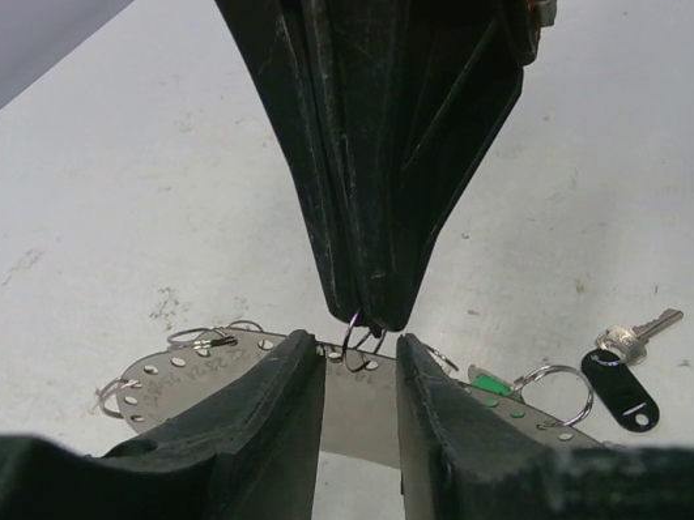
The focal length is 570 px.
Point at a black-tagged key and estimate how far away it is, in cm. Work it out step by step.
Position in the image: (629, 403)
Opposite edges: (589, 352), (650, 429)
Apparent size = sqrt((650 - 589)**2 + (429 - 352)**2) = 98 px
Physical size ~ 4.8 cm
Distance = focal length * physical size / apparent size = 570 * 4.8 / 98 = 27.9 cm
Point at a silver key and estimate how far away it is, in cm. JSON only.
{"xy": [621, 340], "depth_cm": 31.1}
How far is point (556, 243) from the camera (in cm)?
36.2
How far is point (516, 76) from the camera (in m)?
0.15
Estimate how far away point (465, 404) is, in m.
0.09
